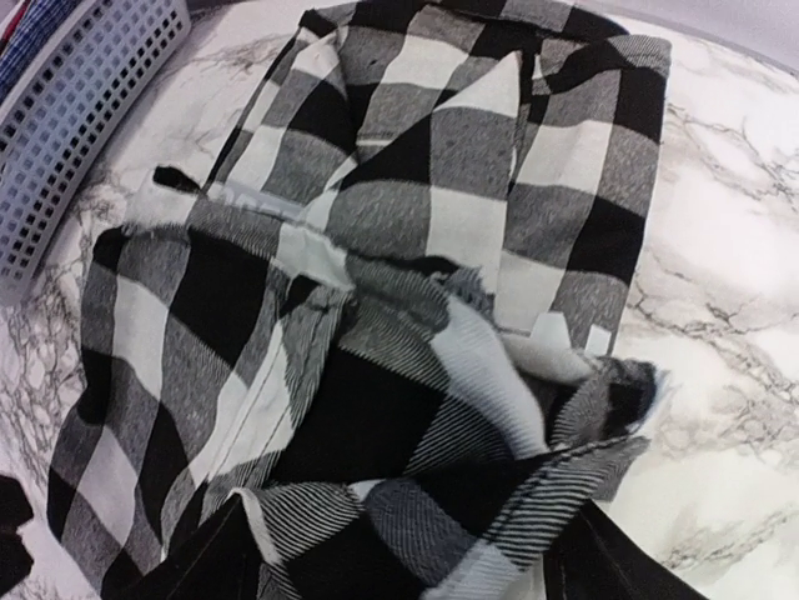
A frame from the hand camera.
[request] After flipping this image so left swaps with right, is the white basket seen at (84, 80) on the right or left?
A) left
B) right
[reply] B) right
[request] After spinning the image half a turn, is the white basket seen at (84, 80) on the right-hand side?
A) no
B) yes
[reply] B) yes
